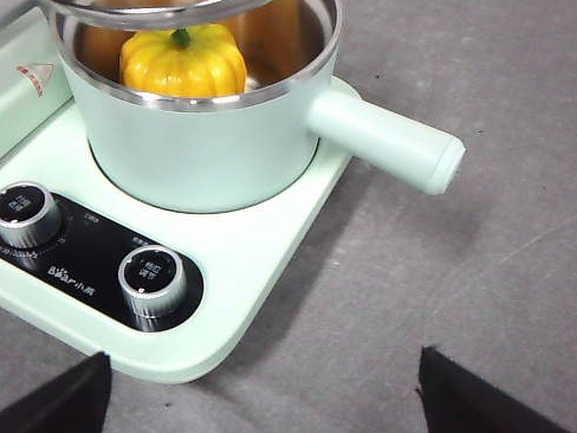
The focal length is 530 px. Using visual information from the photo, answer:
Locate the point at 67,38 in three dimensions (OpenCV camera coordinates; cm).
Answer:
(-11.9, -9.6, 28.8)

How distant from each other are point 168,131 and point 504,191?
276 mm

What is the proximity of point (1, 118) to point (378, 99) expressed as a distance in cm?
30.2

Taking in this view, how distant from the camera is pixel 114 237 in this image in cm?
30.1

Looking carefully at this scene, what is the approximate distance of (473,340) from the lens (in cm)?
34.3

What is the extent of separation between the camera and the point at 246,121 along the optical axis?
266mm

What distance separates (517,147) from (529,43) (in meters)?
0.152

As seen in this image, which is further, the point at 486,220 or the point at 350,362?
the point at 486,220

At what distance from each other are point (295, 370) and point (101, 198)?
15.7 centimetres

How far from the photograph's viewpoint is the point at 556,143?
1.505ft

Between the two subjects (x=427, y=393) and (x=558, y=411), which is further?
(x=558, y=411)

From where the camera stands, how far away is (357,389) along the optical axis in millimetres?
317

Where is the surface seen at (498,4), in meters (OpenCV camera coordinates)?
(0.219, -0.222, 0.582)

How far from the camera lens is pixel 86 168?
0.333 metres

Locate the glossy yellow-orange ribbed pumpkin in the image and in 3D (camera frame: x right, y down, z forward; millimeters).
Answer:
(185, 63), at (-62, -92, 324)

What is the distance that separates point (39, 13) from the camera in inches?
13.71

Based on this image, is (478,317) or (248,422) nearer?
(248,422)

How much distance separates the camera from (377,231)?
390 mm
